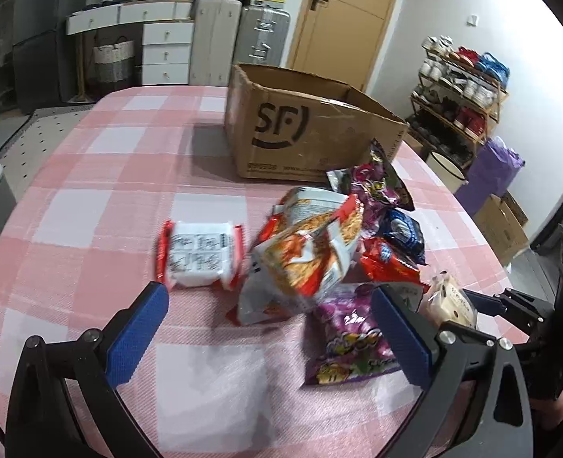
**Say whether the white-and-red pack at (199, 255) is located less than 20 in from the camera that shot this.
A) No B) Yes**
B

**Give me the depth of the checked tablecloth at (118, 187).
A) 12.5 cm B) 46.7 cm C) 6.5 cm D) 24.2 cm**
D

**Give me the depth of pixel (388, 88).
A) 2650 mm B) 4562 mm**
A

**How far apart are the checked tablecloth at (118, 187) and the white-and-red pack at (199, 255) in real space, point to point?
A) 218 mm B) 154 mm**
B

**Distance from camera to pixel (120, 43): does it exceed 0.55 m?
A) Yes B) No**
A

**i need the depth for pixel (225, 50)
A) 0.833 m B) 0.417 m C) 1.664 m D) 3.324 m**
C

